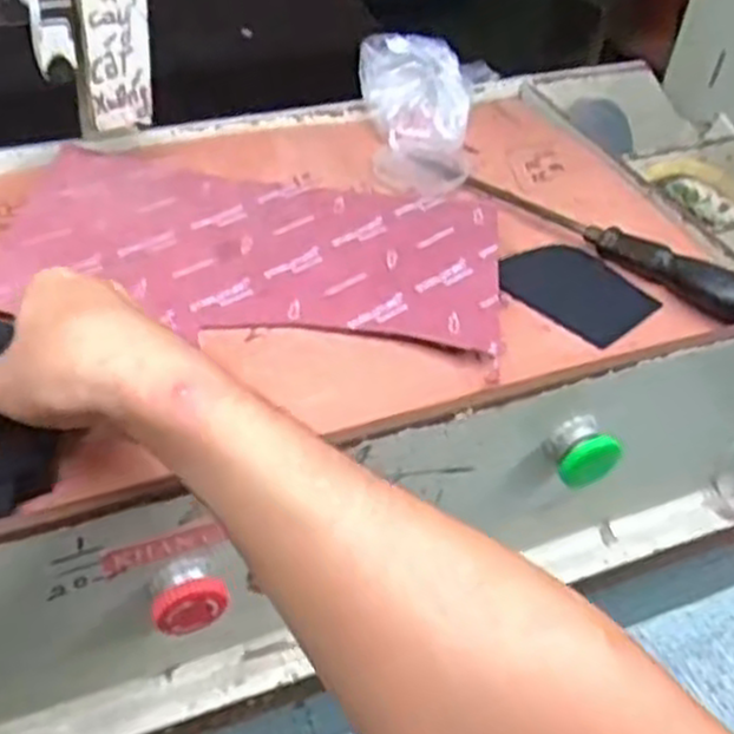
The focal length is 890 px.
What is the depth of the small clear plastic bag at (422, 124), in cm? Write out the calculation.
Opposite edges: (406, 34), (433, 196)
Physical size: about 13.1 cm
Apparent size = sqrt((433 - 406)^2 + (196 - 34)^2) = 164 px
Depth = focal length * physical size / apparent size = 890 * 13.1 / 164 = 71.1 cm
